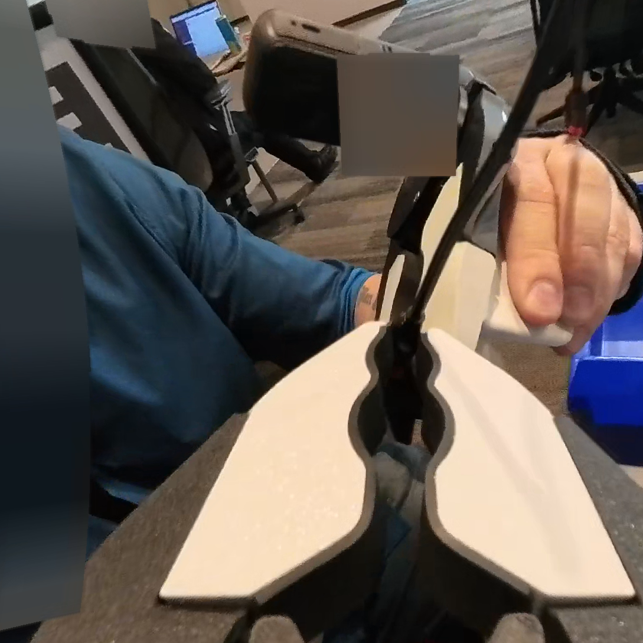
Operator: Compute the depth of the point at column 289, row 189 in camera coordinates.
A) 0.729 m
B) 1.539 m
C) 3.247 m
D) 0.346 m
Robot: C
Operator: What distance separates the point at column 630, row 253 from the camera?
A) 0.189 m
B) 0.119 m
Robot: A
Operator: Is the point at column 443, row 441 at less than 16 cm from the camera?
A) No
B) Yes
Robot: B
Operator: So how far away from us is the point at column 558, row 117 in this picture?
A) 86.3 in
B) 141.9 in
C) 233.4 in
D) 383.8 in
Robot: A
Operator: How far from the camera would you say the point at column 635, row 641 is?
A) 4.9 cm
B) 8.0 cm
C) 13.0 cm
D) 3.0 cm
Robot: A
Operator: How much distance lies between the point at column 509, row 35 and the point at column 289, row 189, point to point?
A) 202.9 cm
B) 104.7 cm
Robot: A
